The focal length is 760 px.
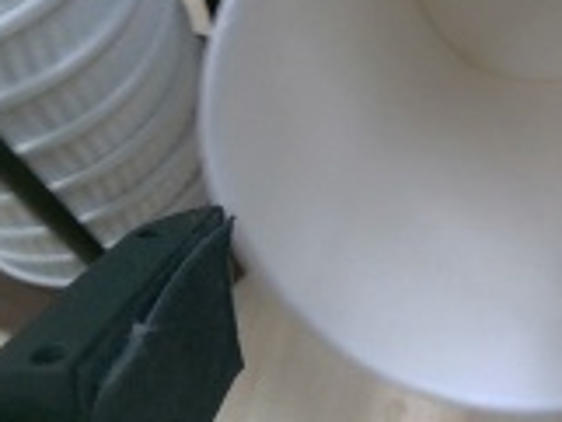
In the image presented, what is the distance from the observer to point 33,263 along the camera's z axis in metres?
0.208

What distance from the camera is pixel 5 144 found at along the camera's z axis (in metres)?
0.153

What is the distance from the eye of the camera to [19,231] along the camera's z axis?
191mm

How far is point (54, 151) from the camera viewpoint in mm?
169

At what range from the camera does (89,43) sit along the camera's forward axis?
156 mm

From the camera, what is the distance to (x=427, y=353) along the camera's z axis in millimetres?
112

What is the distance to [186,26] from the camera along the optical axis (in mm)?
190

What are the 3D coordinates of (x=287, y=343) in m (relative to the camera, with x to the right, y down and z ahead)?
(0.003, 0.037, 0.215)

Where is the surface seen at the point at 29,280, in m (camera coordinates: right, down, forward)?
(-0.064, 0.018, 0.220)

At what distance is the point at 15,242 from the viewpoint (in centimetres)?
19.7

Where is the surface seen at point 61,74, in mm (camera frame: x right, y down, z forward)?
(-40, -26, 154)

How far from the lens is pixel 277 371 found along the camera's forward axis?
212mm
